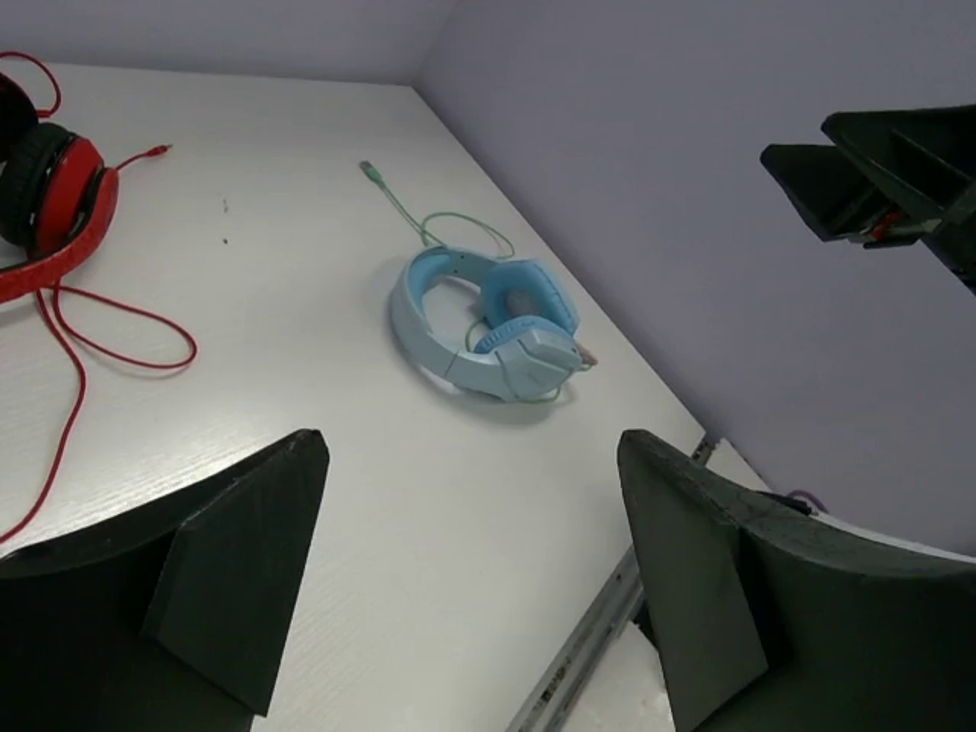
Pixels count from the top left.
### Cropping steadily from the right border, which object starts losing pixels first: the padded earcup at (35, 153) or the blue earcup at (513, 328)?
The blue earcup

### Leaving out the nearer of the padded earcup at (35, 153) and the headphones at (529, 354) to the camera, is the padded earcup at (35, 153) the one left?
No

### Two claims: the padded earcup at (35, 153) is to the left of the headphones, or the padded earcup at (35, 153) is to the right of the headphones, from the camera's view. Which direction appears in the false claim: right or left?
Right

### Advising a photographer using on-camera flash on two matching objects: which risks being overexposed, the padded earcup at (35, 153) or the blue earcup at (513, 328)?
The padded earcup

